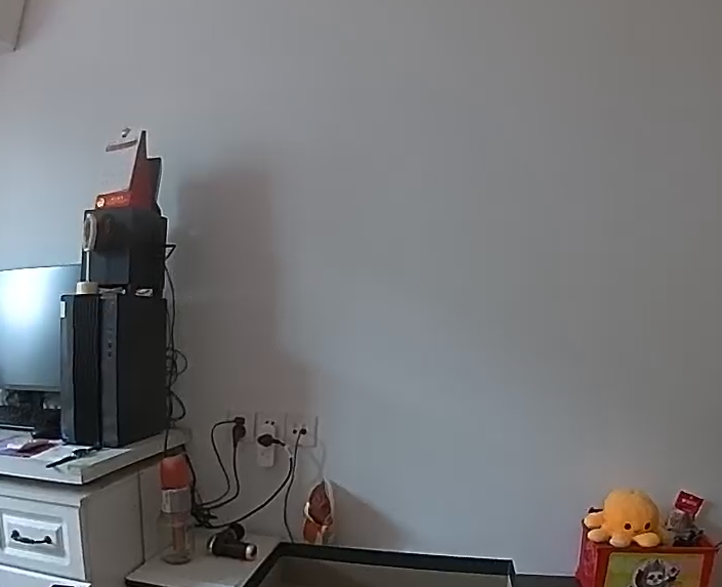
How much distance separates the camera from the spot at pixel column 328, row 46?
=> Somewhere near 5.7 feet.
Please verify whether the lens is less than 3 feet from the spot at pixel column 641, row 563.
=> no
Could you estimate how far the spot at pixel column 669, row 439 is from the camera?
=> Roughly 4.8 feet from the viewpoint.
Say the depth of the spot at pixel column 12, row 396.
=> Depth: 5.6 feet.
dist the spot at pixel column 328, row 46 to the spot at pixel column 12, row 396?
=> About 4.5 feet apart.
